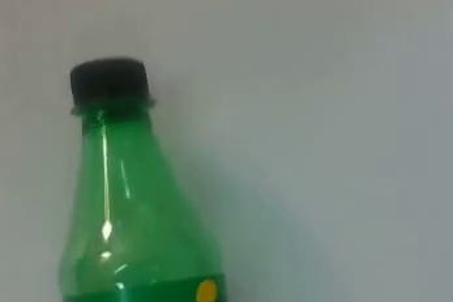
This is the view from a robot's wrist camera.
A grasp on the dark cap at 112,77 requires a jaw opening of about 0.016 m.
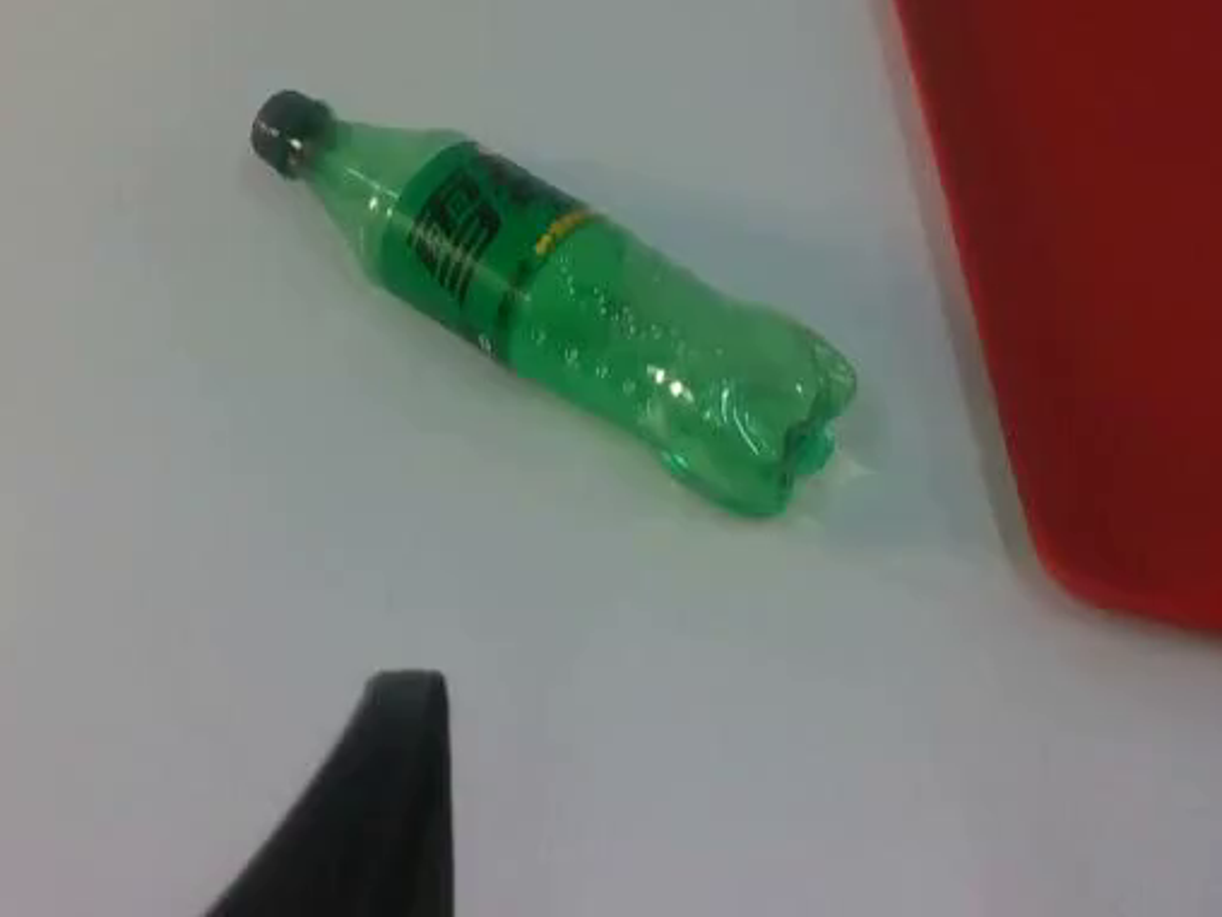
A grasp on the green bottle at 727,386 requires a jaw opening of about 0.057 m.
